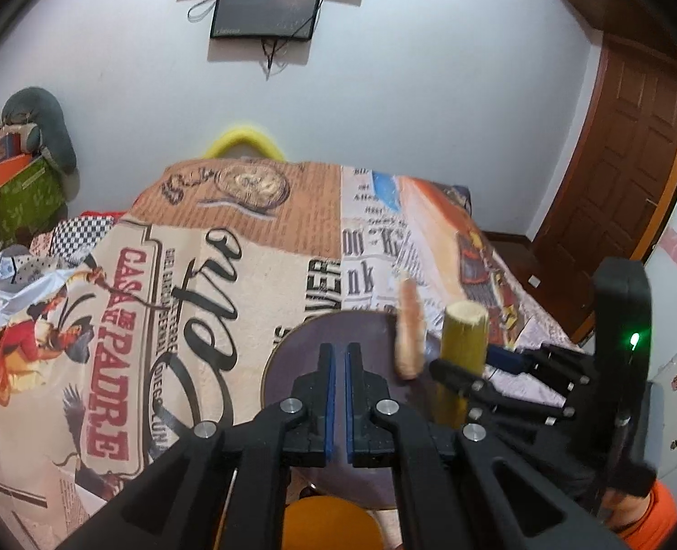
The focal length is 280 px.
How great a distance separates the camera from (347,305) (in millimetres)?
315

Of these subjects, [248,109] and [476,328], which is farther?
[248,109]

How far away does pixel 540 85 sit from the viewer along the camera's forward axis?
1058 millimetres

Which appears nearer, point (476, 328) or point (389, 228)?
point (476, 328)

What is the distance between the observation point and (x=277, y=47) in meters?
0.818

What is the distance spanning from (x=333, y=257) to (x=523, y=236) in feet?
7.179

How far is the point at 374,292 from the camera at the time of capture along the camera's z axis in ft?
1.086

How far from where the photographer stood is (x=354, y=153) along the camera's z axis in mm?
1228

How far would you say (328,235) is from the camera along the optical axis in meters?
0.406

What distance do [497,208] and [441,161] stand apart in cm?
65.0

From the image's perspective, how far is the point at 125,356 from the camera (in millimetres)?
193

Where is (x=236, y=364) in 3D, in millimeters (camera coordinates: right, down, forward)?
(-90, 78, 225)

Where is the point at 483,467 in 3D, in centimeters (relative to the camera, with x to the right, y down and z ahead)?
(3.4, 4.5, 4.7)

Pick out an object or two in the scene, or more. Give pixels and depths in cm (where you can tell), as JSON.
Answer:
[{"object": "plate", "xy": [307, 346], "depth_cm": 24.3}, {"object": "pale orange sweet potato", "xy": [409, 333], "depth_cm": 24.4}, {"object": "wooden door", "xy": [624, 169]}, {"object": "stick", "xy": [462, 346], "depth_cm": 17.2}]

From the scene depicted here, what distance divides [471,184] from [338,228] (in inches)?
55.87

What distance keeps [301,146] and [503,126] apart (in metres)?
1.161

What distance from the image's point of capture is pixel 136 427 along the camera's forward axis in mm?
157
